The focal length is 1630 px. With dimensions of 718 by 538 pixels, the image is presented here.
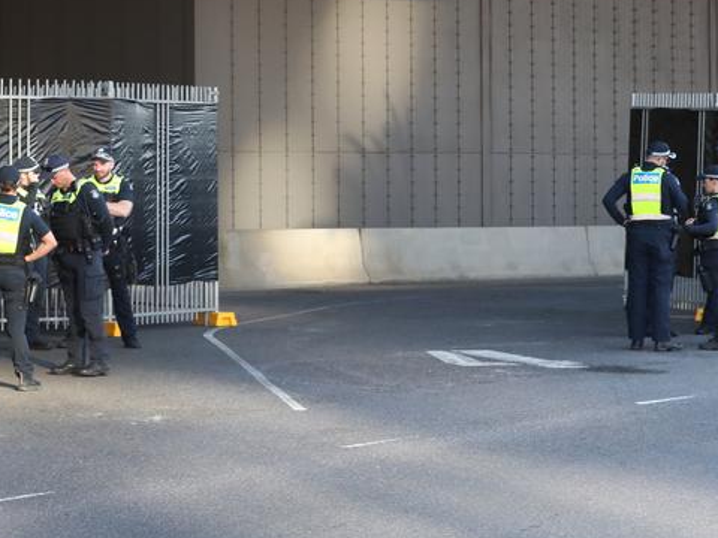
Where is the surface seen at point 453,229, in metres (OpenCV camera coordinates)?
(1.66, -0.69, 28.41)

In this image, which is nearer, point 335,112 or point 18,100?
point 18,100

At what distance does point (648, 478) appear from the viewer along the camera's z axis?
9956 millimetres

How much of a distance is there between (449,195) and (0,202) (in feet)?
53.3

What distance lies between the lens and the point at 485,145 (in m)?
29.8

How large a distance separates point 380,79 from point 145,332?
10.8 meters

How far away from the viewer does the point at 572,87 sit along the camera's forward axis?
30.9 metres

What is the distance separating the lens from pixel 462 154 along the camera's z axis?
29.6 meters

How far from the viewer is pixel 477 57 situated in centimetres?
2969

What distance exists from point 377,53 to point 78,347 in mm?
14576

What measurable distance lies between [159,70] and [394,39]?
4.34 m

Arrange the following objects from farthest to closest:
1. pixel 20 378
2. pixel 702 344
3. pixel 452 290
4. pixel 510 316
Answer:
pixel 452 290, pixel 510 316, pixel 702 344, pixel 20 378

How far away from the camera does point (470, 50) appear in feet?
97.0

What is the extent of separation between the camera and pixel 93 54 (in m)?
27.9

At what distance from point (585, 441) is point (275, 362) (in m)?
5.31

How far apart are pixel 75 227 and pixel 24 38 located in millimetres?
14817

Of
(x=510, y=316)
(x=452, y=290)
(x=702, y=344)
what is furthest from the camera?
(x=452, y=290)

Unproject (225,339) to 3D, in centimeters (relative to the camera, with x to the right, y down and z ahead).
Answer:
(-150, 80, 1824)

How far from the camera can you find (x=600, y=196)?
3128cm

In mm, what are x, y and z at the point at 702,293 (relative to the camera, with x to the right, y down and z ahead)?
(4469, 321, 21142)

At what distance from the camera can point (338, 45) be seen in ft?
92.3

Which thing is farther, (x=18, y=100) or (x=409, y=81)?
(x=409, y=81)

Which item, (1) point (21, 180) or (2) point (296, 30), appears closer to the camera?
(1) point (21, 180)
